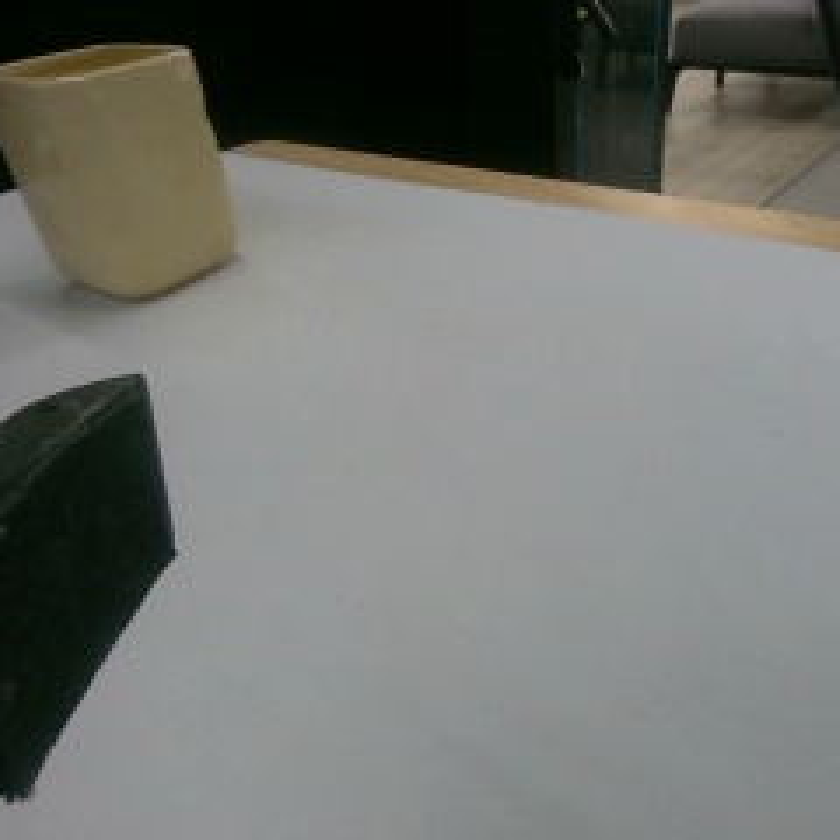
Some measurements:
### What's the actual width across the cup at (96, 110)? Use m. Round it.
About 0.10 metres, judging by the image.

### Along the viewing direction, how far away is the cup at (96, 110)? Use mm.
It's 344 millimetres away.

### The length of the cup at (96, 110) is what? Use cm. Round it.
It comes to about 14 centimetres.

